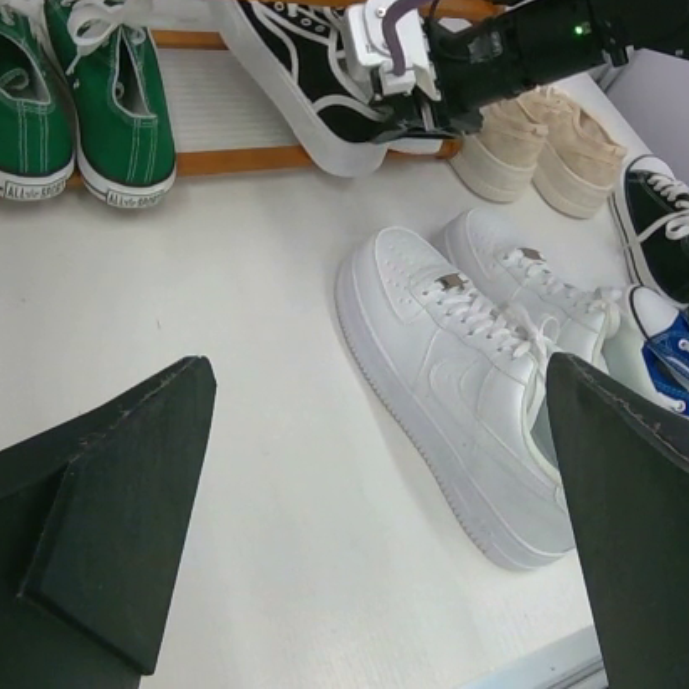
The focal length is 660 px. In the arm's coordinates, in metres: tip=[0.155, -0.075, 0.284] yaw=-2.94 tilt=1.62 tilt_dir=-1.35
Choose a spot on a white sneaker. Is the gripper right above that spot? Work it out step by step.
White sneaker: pixel (483, 243)
Spot straight below the gripper: (177, 658)
Offset right in the image ≈ 0.182 m
Offset up in the image ≈ 0.325 m
Image right, in the arm's axes = (cos(yaw), sin(yaw)) = (cos(-2.94), sin(-2.94)) = (-0.980, -0.200)
Image up, in the arm's axes = (-sin(yaw), cos(yaw)) = (0.200, -0.980)
Move = offset right × image right + offset up × image up = 0.182 × (-0.980, -0.200) + 0.325 × (0.200, -0.980) = (-0.113, -0.355) m
Goal = tip + move = (0.155, -0.075) + (-0.113, -0.355) = (0.042, -0.430) m
Length of the move = √((-0.113)² + (-0.355)²) = 0.373 m
Lined up (within 0.02 m)? 0.373 ≥ 0.02, so no
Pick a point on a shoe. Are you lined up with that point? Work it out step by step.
Shoe: pixel (456, 374)
Spot straight below the gripper: (177, 658)
Offset right in the image ≈ 0.138 m
Offset up in the image ≈ 0.170 m
Image right, in the arm's axes = (cos(yaw), sin(yaw)) = (cos(-2.94), sin(-2.94)) = (-0.980, -0.200)
Image up, in the arm's axes = (-sin(yaw), cos(yaw)) = (0.200, -0.980)
Move = offset right × image right + offset up × image up = 0.138 × (-0.980, -0.200) + 0.170 × (0.200, -0.980) = (-0.101, -0.194) m
Goal = tip + move = (0.155, -0.075) + (-0.101, -0.194) = (0.054, -0.269) m
Length of the move = √((-0.101)² + (-0.194)²) = 0.219 m
Lined up (within 0.02 m)? 0.219 ≥ 0.02, so no
